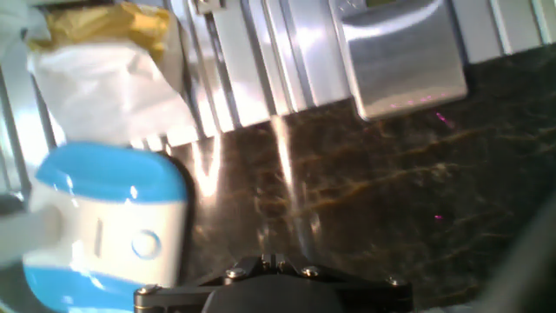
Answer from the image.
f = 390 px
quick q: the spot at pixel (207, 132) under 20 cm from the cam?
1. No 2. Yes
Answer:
1
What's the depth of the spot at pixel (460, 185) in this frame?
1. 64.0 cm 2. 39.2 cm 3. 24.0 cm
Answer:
2
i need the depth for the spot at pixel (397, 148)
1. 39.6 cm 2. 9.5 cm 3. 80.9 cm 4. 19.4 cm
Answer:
1
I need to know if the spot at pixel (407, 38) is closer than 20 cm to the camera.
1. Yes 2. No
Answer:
2
